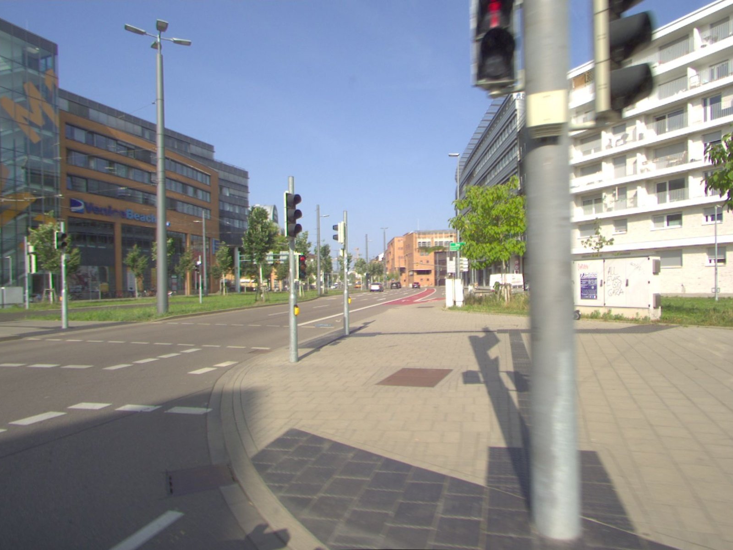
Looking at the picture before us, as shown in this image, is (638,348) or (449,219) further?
(449,219)

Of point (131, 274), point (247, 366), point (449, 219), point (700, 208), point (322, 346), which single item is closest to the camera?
point (247, 366)

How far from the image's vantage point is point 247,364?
885 centimetres

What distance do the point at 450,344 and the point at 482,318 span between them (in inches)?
240

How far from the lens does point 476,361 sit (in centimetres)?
783

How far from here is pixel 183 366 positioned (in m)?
8.53

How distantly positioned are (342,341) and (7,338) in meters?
9.36

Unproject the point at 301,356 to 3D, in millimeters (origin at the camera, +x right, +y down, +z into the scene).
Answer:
(-1331, 1625, 9320)

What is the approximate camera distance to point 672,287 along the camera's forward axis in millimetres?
36087

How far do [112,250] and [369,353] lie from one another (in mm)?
67540

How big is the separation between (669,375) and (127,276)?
243 ft

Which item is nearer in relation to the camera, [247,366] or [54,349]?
[247,366]

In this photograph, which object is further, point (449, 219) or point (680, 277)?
point (680, 277)

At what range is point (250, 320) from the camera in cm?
1827

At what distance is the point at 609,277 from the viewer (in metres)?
13.5

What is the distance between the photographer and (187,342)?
1192cm

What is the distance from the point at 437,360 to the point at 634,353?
12.0 feet

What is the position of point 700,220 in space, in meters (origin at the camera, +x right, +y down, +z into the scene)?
(26.22, -4.09, 33.93)

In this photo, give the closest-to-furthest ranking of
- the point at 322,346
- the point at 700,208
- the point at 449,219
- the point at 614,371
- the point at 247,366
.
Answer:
the point at 614,371 < the point at 247,366 < the point at 322,346 < the point at 449,219 < the point at 700,208

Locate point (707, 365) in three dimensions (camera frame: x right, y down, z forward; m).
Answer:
(5.39, 1.37, 6.79)

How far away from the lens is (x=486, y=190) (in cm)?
1986

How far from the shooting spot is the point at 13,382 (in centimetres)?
730

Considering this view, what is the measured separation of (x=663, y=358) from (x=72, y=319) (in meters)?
20.3
